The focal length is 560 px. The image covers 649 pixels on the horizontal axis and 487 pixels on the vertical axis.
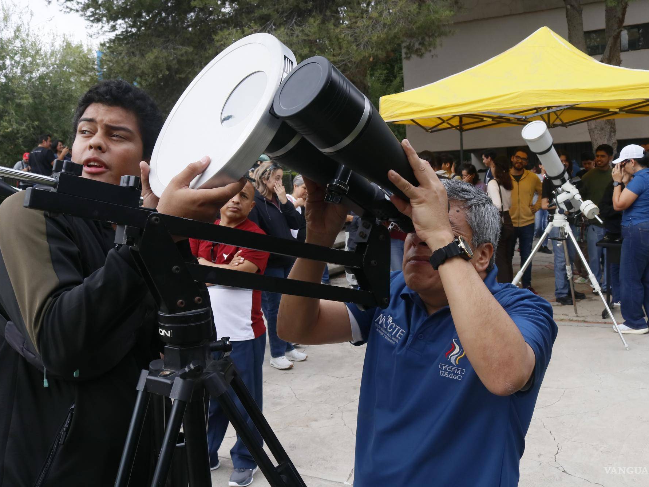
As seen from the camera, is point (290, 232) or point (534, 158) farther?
point (534, 158)

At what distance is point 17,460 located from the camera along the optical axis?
1288 mm

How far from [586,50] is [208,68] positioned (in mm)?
14457

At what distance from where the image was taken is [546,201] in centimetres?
759

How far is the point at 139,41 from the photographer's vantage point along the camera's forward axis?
12971 millimetres

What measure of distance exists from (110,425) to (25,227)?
0.50m

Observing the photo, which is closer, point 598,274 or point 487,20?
point 598,274

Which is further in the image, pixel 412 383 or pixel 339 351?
pixel 339 351

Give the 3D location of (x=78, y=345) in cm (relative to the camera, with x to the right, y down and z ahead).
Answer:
(-51, 21, 116)

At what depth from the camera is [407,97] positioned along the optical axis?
7.04m

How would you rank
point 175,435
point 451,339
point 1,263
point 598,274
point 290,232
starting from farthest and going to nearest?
point 598,274 → point 290,232 → point 451,339 → point 1,263 → point 175,435

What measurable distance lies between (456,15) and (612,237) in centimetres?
1030

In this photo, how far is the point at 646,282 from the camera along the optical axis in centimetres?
565

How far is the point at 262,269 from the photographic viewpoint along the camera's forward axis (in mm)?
3211

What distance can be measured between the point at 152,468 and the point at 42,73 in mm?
21496

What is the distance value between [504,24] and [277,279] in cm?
1584

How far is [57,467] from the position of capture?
4.16 feet

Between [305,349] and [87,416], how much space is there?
4.26m

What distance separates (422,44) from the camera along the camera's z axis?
12755 mm

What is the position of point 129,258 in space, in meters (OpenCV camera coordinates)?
(-0.38, 0.03, 1.11)

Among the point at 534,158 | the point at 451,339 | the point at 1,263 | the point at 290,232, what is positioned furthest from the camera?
the point at 534,158

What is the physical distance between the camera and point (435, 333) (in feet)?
5.00

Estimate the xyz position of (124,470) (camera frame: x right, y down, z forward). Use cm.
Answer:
(-39, 45, 111)
